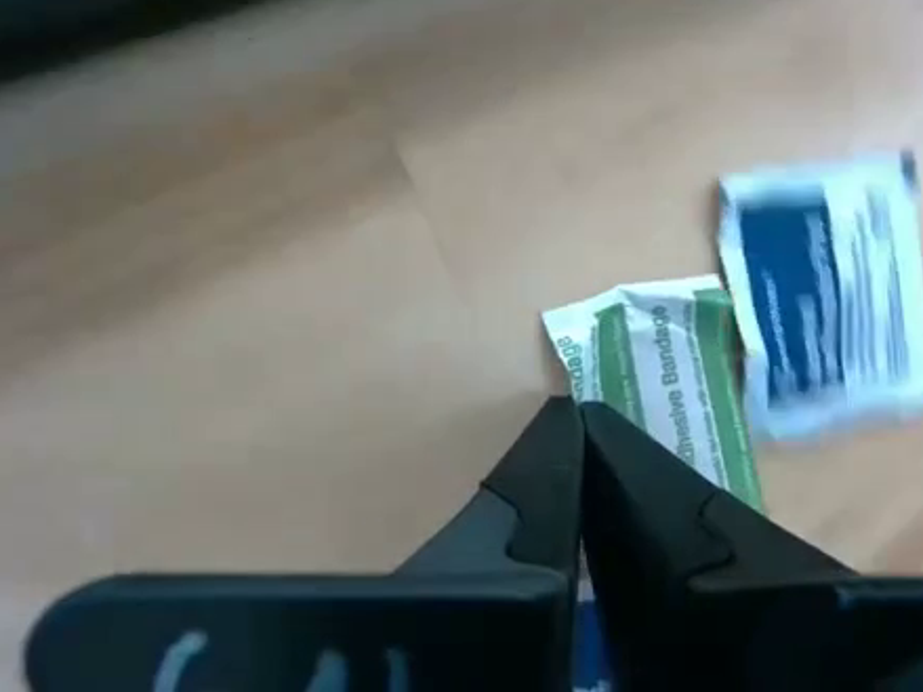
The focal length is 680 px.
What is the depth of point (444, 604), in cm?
3.4
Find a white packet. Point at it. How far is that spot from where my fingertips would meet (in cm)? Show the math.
Where the fingertips would meet: at (585, 441), depth ≈ 11.0 cm
White packet: at (818, 219), depth ≈ 12.7 cm
Forward = object depth − fingertip depth = 12.7 − 11.0 = 1.7 cm
Right of the fingertips ≈ 4.5 cm
Down from the fingertips ≈ -3.8 cm
Distance = √(forward² + right² + down²) = √(1.7² + 4.5² + (-3.8)²) = 6.1 cm
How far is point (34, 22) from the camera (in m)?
0.084
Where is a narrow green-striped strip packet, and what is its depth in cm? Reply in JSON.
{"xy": [646, 339], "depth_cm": 11.4}
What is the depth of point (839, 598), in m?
0.038
